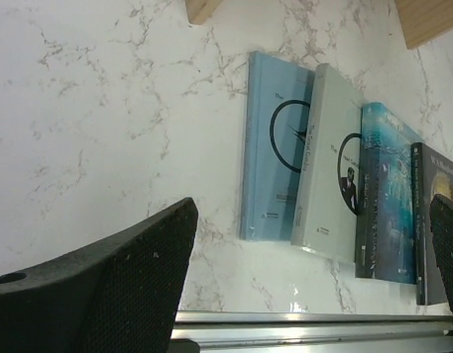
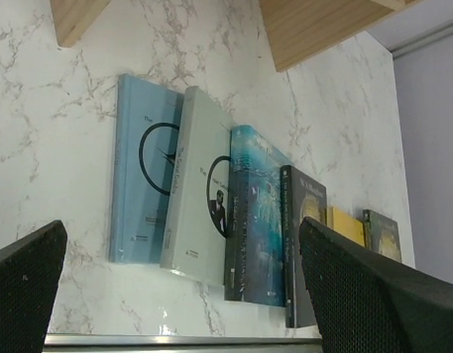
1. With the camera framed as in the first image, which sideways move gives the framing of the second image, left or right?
right
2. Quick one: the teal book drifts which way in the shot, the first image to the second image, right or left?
left
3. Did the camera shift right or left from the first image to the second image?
right
